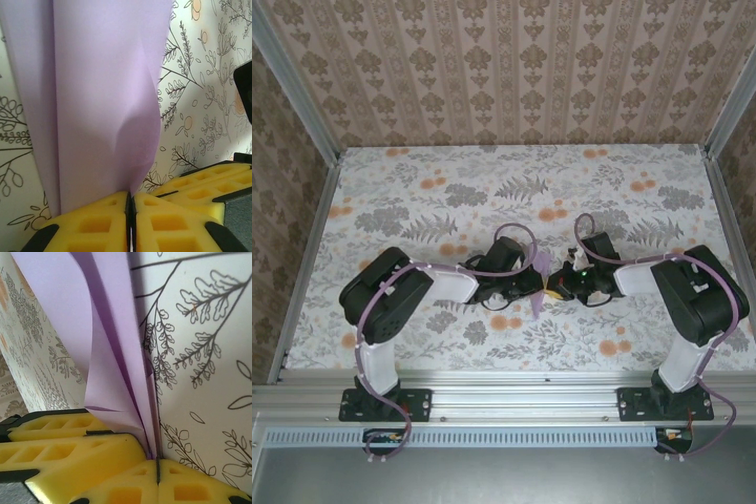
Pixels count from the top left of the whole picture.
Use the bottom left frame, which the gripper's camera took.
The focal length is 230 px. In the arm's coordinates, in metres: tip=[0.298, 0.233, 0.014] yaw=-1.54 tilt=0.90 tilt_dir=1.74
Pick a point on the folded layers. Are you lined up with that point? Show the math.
Folded layers: at (108, 333)
Where the gripper would land if it went straight down: (165, 465)
Error right in the image ≈ -0.022 m
Error up in the image ≈ 0.054 m
Image right, in the arm's axes = (cos(yaw), sin(yaw)) = (cos(-1.54), sin(-1.54)) = (0.031, -1.000)
Image up, in the arm's axes = (-sin(yaw), cos(yaw)) = (1.000, 0.031)
Move = error right · image right + error up · image up = -0.022 · (0.031, -1.000) + 0.054 · (1.000, 0.031) = (0.053, 0.024) m
Goal = tip + move = (0.298, 0.233) + (0.053, 0.024) = (0.351, 0.257) m
Distance to move = √(0.053² + 0.024²) = 0.058 m
Lined up (within 0.02 m)? 0.058 ≥ 0.02, so no
